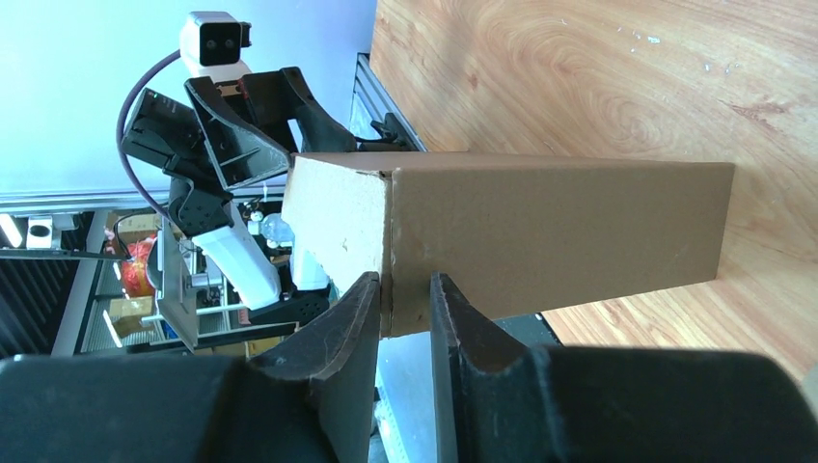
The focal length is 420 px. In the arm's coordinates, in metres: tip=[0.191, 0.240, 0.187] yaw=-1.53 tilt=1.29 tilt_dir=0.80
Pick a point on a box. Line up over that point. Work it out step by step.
Box: at (552, 231)
Going straight down, the gripper lands at: (709, 246)
Error right in the picture ≈ 0.013 m, after correcting for the viewing angle (in raw pixels, the point is left of the landing spot)
Error up in the picture ≈ 0.015 m
Picture right, in the arm's axes = (cos(yaw), sin(yaw)) = (cos(-1.53), sin(-1.53)) = (0.041, -0.999)
Picture up, in the arm's axes = (-sin(yaw), cos(yaw)) = (0.999, 0.041)
Move = error right × picture right + error up × picture up = 0.013 × (0.041, -0.999) + 0.015 × (0.999, 0.041) = (0.016, -0.012) m
Target = tip + move = (0.191, 0.240) + (0.016, -0.012) = (0.207, 0.228) m
Distance to move = √(0.016² + (-0.012)²) = 0.02000 m
Lined up already (within 0.02 m)? 0.02000 ≥ 0.02, so no
